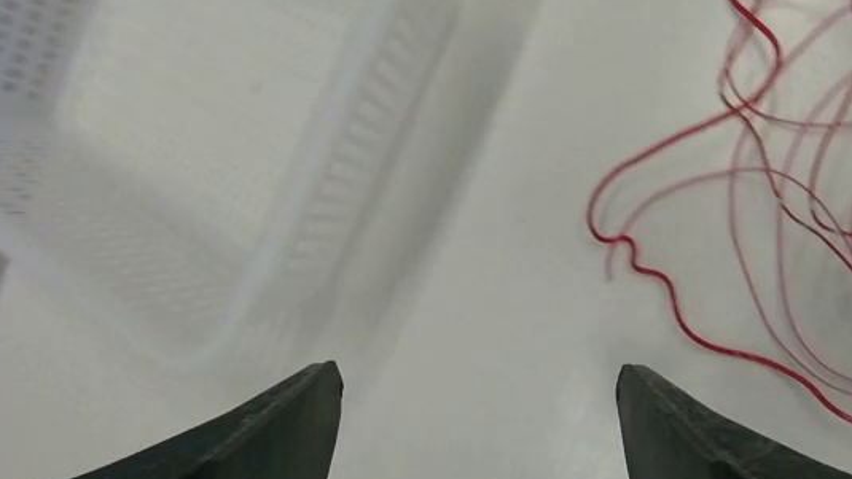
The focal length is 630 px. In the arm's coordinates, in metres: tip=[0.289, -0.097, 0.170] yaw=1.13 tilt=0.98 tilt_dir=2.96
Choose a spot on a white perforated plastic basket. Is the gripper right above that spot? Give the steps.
White perforated plastic basket: at (204, 80)
Where the gripper would land: (610, 354)
Gap right in the image ≈ -0.251 m
Gap up in the image ≈ 0.169 m
Image right, in the arm's axes = (cos(yaw), sin(yaw)) = (cos(1.13), sin(1.13)) = (0.427, 0.904)
Image up, in the arm's axes = (-sin(yaw), cos(yaw)) = (-0.904, 0.427)
Move = gap right * image right + gap up * image up = -0.251 * (0.427, 0.904) + 0.169 * (-0.904, 0.427) = (-0.260, -0.155) m
Goal = tip + move = (0.289, -0.097) + (-0.260, -0.155) = (0.029, -0.252) m
Distance to move = sqrt((-0.260)^2 + (-0.155)^2) = 0.303 m
Lined up (within 0.02 m)? 0.303 >= 0.02, so no
